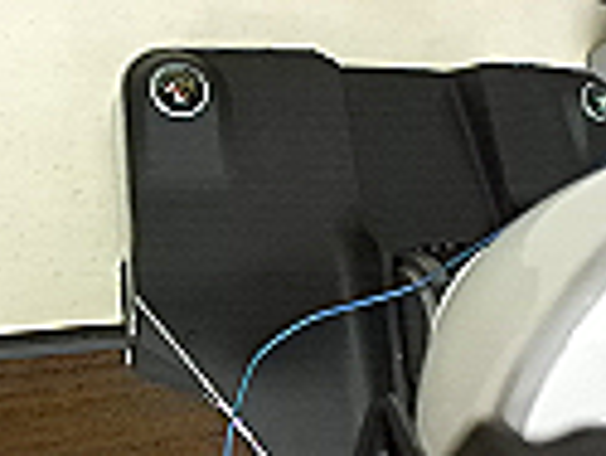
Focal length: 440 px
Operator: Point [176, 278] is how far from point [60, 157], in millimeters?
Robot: 397 mm.
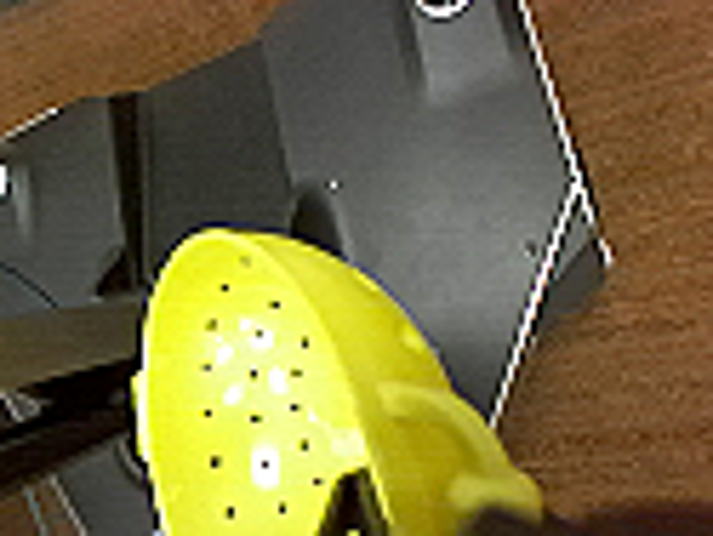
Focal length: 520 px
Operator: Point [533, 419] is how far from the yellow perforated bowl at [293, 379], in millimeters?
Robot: 543 mm.
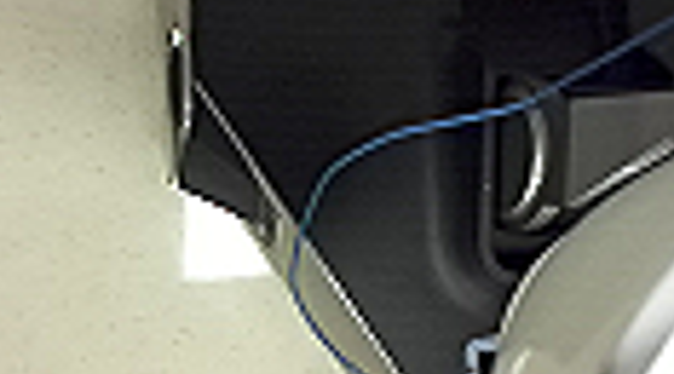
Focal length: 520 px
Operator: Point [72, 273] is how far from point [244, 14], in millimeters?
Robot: 453 mm.
